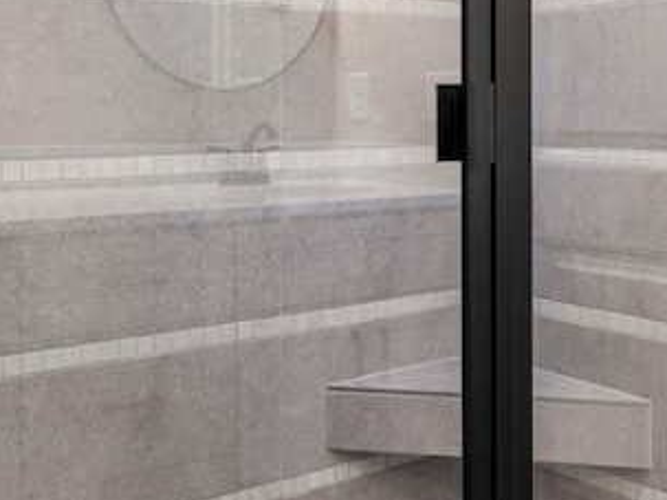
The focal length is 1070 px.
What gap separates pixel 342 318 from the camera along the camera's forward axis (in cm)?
121

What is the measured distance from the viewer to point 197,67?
1.08m

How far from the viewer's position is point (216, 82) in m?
1.09

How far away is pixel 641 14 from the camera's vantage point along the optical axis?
1370 millimetres

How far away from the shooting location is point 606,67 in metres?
1.35

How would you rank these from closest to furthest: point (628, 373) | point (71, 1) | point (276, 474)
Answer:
point (71, 1) → point (276, 474) → point (628, 373)

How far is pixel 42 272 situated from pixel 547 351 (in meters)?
0.65

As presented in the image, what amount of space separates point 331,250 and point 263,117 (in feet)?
0.57

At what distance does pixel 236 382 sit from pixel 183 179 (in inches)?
8.9

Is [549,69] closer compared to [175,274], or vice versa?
[175,274]

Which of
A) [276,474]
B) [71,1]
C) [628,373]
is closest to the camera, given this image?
[71,1]

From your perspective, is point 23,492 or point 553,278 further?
point 553,278

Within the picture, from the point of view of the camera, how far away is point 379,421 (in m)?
1.24

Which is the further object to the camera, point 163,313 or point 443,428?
point 443,428

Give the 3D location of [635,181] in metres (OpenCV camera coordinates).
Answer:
(0.38, -0.09, 1.38)

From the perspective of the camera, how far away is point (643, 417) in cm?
140

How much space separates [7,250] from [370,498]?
0.52 m

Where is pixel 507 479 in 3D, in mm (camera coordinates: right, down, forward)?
(209, 277, 1314)

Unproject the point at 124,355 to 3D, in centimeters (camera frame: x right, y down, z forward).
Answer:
(-21, 11, 106)

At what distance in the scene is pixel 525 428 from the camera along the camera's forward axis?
4.34 feet

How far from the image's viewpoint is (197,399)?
111cm

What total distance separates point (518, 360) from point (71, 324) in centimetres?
57

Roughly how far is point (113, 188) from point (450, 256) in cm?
44
